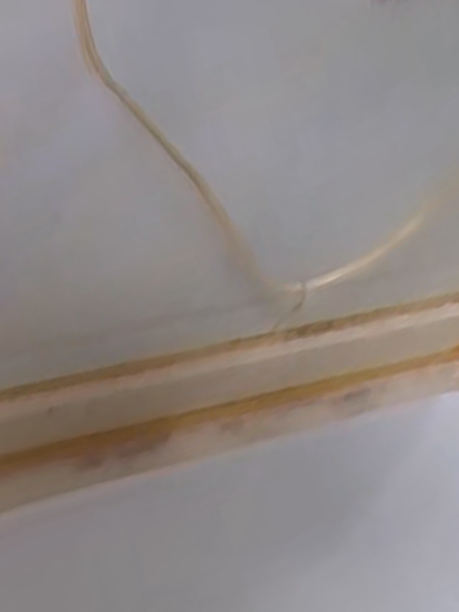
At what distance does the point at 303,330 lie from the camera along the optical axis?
0.727 metres

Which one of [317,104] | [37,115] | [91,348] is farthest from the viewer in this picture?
[91,348]

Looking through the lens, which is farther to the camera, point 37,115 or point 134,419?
point 134,419

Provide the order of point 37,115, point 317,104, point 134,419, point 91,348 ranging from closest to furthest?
point 37,115, point 317,104, point 91,348, point 134,419

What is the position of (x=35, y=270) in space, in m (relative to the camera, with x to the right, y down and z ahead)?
(-0.118, -0.021, 0.561)

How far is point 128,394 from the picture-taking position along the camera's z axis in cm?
68.5

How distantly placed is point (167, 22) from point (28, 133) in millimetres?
92

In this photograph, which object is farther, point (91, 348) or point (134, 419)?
point (134, 419)

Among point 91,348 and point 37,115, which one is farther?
point 91,348

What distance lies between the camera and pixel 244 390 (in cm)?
74.1

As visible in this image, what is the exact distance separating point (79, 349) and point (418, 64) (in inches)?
11.15

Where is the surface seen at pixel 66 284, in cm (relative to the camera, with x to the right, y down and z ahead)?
(-10.2, -1.3, 58.2)

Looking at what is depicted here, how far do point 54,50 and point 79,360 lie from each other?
0.829 feet

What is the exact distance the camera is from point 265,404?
2.489ft

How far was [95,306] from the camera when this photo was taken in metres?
0.610

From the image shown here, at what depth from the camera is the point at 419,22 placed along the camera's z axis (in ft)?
1.708

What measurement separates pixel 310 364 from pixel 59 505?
0.284m

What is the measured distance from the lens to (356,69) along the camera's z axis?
533 mm

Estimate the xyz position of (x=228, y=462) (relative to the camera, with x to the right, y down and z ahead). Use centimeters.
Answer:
(-0.1, 9.0, 55.1)

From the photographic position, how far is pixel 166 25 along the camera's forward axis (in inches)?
18.53

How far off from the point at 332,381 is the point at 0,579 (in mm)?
345

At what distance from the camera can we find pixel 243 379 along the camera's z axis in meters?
0.731

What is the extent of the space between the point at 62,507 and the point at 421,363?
0.375 meters
